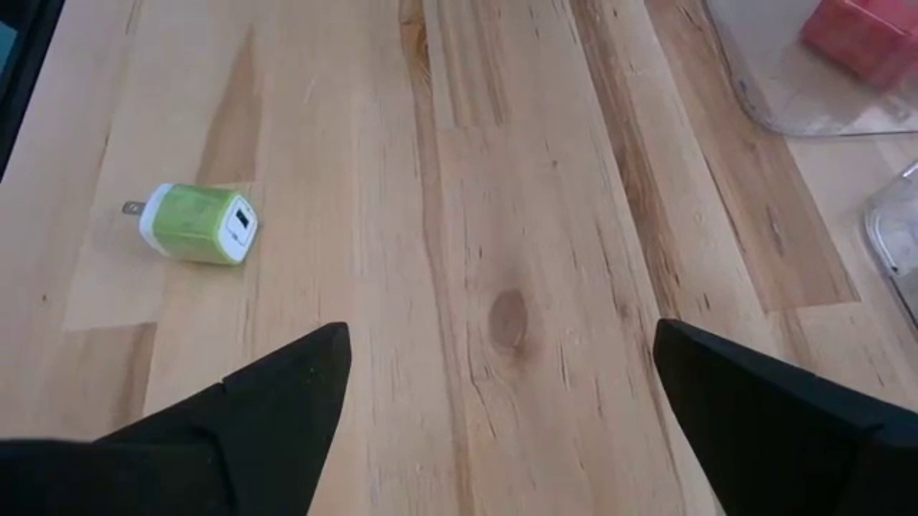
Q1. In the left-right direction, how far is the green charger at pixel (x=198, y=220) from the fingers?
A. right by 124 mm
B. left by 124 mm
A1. B.

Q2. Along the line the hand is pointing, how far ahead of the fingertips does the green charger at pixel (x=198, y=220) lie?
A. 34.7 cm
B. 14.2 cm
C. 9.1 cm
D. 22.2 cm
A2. C.

